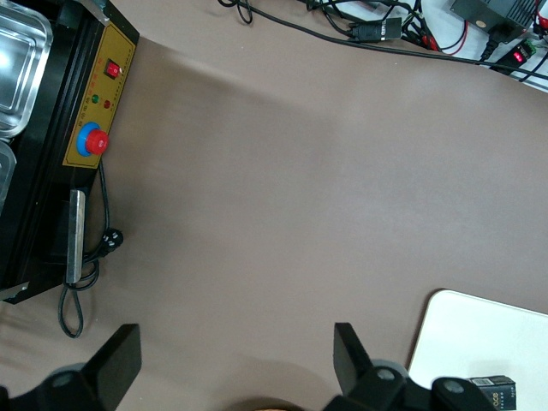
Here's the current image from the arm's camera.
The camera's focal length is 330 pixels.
- Can you tell how far the surface at (120, 85) is from the camera, in meters?
- 0.533 m
- Give a pixel on any tray, and its distance along the optical axis in meters. Not visible? Then just say "absent".
- (479, 335), 0.611 m
- camera to the surface at (341, 257) distance pls
Report lengths in meters.
- 0.594 m
